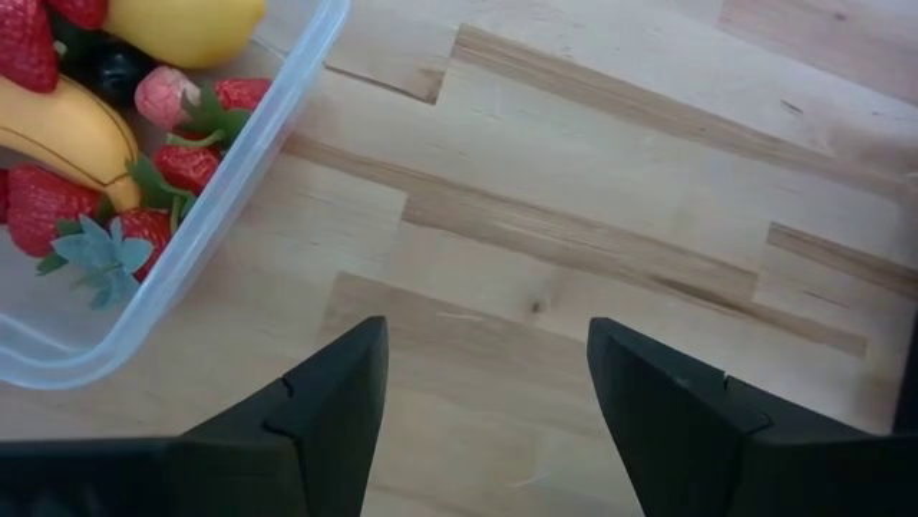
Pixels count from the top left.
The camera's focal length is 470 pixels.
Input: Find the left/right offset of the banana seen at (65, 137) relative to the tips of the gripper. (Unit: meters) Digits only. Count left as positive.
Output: 0.156
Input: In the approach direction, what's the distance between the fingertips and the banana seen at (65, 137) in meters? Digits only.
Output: 0.080
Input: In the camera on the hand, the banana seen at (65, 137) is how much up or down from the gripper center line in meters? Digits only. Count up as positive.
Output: 0.038
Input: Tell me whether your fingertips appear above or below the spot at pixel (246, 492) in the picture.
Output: above
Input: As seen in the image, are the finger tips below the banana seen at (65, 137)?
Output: yes
